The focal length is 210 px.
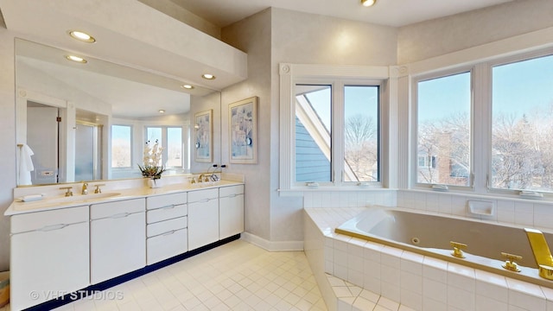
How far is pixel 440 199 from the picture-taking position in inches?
90.1

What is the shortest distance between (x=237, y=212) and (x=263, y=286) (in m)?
1.06

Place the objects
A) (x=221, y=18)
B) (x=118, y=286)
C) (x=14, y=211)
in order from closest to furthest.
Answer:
(x=14, y=211), (x=118, y=286), (x=221, y=18)

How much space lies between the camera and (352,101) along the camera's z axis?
2607mm

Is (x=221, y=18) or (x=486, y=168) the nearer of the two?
(x=486, y=168)

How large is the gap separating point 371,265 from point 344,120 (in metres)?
1.69

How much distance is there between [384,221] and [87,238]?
9.00 ft

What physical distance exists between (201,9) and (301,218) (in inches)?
112

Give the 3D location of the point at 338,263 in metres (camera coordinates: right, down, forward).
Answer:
(0.47, 0.82, 1.57)

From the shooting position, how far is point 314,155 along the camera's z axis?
8.73ft

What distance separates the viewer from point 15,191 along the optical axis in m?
1.65

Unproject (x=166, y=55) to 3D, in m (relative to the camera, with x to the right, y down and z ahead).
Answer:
(-1.08, -0.98, 2.02)

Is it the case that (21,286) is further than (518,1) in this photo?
No

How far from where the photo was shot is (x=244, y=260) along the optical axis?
225 centimetres

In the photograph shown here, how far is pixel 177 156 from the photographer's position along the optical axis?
268 centimetres

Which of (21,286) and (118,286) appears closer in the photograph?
(21,286)

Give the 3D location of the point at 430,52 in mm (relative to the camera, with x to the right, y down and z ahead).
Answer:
(1781, -1192, 2371)

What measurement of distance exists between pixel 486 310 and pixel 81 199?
3.00 m

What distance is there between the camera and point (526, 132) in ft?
6.40

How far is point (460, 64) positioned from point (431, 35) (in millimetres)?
478

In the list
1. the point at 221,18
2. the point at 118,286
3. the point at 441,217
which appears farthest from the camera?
the point at 221,18

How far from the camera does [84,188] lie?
192 centimetres

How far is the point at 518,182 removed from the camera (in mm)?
1980
